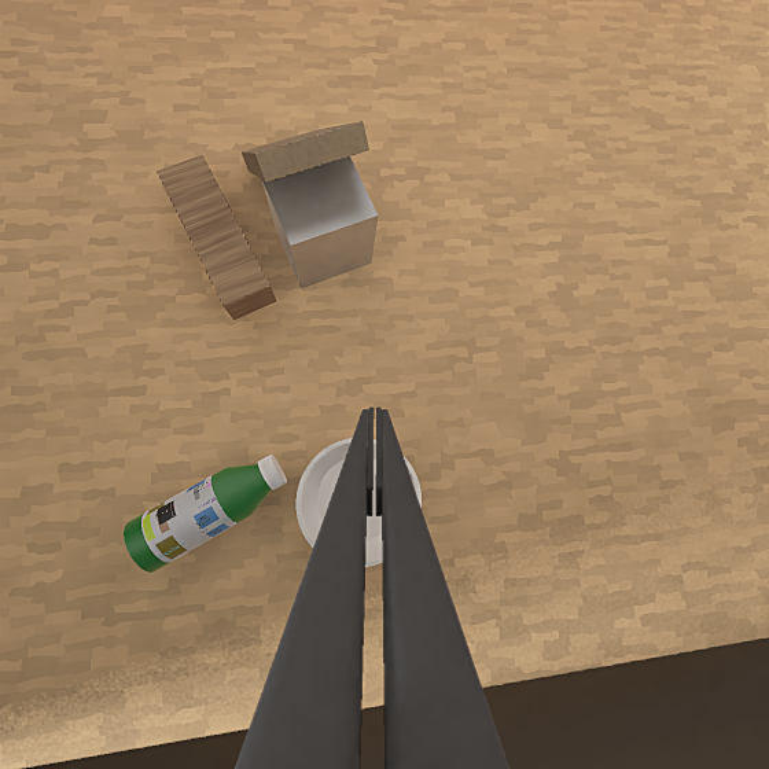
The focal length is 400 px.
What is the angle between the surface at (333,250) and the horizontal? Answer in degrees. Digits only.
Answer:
90
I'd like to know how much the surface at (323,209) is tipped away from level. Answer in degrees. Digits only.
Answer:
0
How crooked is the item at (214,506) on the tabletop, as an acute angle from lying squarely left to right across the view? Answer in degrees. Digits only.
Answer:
30
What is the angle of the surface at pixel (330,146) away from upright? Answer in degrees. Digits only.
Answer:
47
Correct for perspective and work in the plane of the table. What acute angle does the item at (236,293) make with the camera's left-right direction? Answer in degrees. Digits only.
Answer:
62
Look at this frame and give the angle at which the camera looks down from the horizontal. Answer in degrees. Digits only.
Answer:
78
